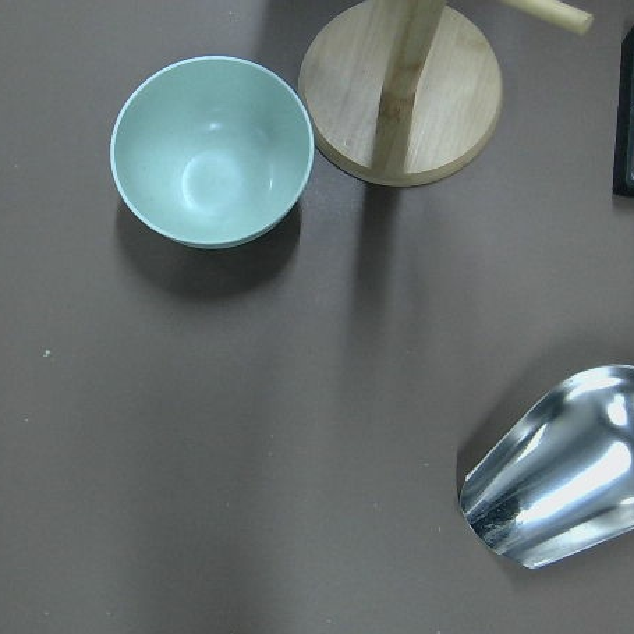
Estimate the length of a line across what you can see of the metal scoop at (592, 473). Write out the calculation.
Real size ≈ 9.9 cm
Opposite edges: (555, 385), (619, 535)
Size in pixels = sqrt((619 - 555)^2 + (535 - 385)^2) = 163 px
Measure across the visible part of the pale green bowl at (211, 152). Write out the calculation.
Real size ≈ 13.4 cm
Opposite edges: (110, 152), (314, 152)
Size in pixels = 314 - 110 = 204 px
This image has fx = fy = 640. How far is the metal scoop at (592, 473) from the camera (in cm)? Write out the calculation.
Depth = focal length * real size / size in pixels = 640 * 9.9 / 163 = 38.9 cm
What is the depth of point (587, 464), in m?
0.412
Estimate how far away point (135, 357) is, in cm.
45.6
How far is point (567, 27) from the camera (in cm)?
30.9
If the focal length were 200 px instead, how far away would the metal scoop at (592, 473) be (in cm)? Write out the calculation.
Depth = focal length * real size / size in pixels = 200 * 9.9 / 163 = 12.1 cm
